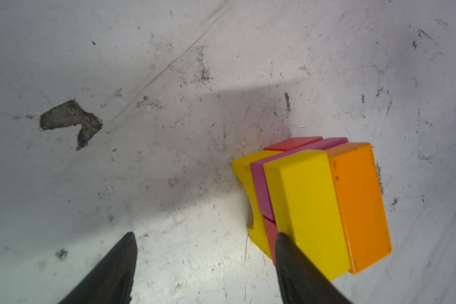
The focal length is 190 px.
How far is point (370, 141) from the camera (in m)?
0.18
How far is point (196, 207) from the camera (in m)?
0.14
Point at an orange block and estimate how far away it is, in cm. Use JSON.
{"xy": [350, 156], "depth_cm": 9.7}
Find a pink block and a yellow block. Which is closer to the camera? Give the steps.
Pink block: pixel (259, 187), depth ≈ 11.0 cm
Yellow block: pixel (299, 178), depth ≈ 9.0 cm
Depths: 9.0 < 11.0
Answer: yellow block
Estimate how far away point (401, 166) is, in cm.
19.3
